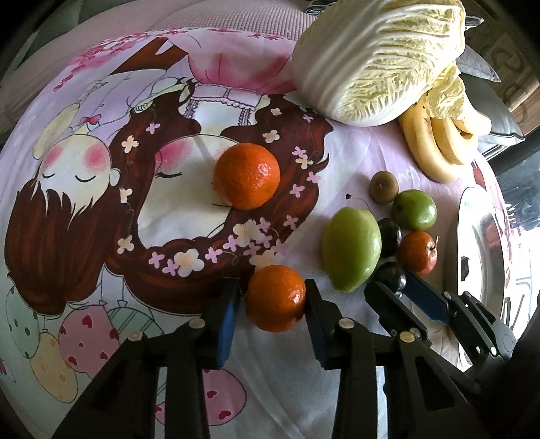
Q: Is it the case that the tangerine at pixel x=276, y=297 is closer to the camera than the spot at pixel x=415, y=233?
A: Yep
Q: In this picture, how far from the camera is the spot at pixel x=259, y=149 in m? Tell me briefly.
A: Approximately 0.114 metres.
Q: Does the spot at pixel x=323, y=121 or the spot at pixel x=200, y=120 sit farther from the camera? Tell me briefly.
A: The spot at pixel x=323, y=121 is deeper.
Q: From the camera, how far is the spot at pixel x=284, y=147 in m? Tell me briefly.
A: Somewhere near 0.151 metres.
Q: Let me check the distance from the spot at pixel x=259, y=149 to the tangerine at pixel x=276, y=297. Give it in m. Tell me briefly.
A: Straight line: 0.082 metres.
Q: What's the depth of the spot at pixel x=360, y=139 in this frame in m? Tell me briefly.
A: 0.170 metres.
Q: From where this photo was taken, how far away is the spot at pixel x=310, y=100 in m? Tell me briefly.
A: The camera is 0.153 metres from the spot at pixel x=310, y=100.
